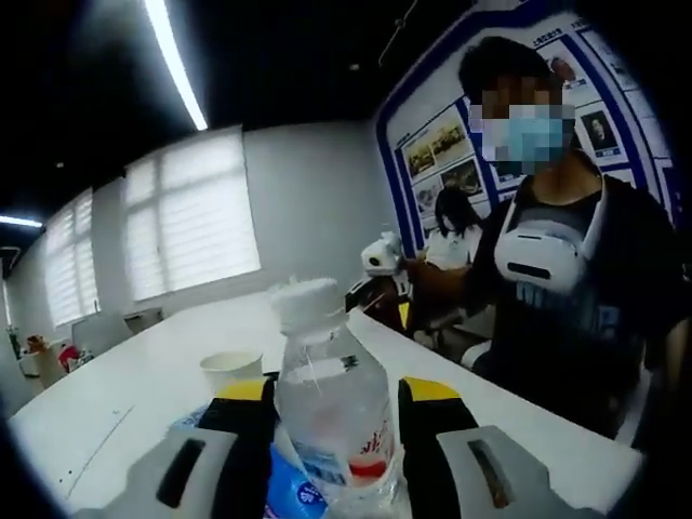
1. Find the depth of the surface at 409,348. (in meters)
0.38 m
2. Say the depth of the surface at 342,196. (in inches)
97 in
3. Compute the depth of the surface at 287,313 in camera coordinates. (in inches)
3 in
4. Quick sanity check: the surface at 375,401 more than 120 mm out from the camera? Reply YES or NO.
NO
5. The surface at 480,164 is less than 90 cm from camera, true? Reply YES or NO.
NO
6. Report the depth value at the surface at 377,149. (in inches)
98 in
